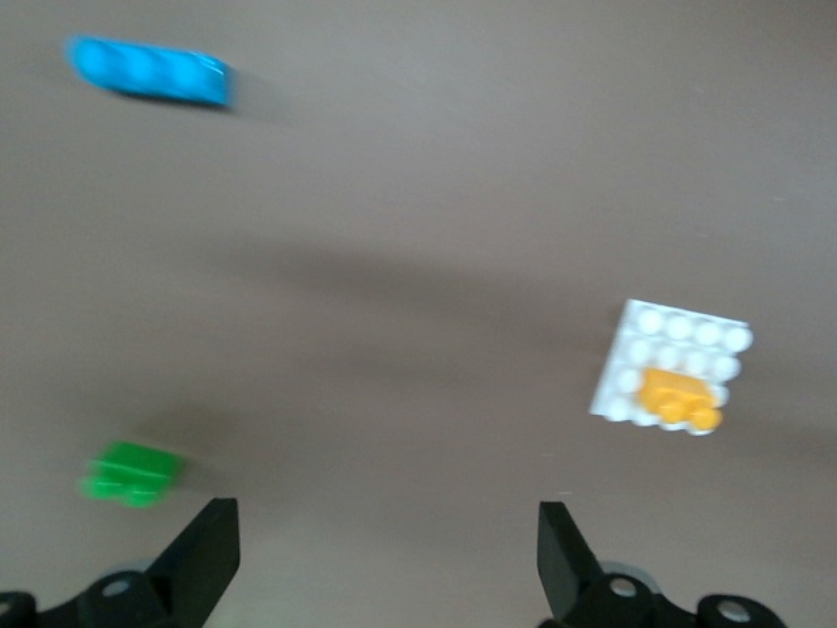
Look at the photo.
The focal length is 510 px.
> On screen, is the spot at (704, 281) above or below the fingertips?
In the photo, the spot at (704, 281) is above the fingertips.
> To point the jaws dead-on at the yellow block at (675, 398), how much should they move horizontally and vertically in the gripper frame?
Move 25.4 cm right and 4.2 cm down.
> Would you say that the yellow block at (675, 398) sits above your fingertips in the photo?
Yes.
